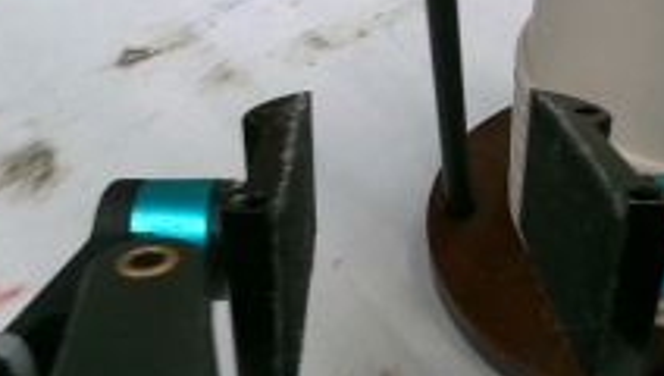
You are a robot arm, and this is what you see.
Question: I'd like the distance from the camera to the point at (424, 296).
Answer: Estimated at 170 millimetres.

Question: Estimate the distance that separates the point at (549, 151) and the black rod at (433, 14).
Answer: My estimate is 48 millimetres.

Question: Does the black rod at (433, 14) sit beyond the 300 millimetres mark from the camera?
Answer: no

Question: Camera distance of the point at (289, 224)?
Answer: The point at (289, 224) sits about 84 millimetres away.

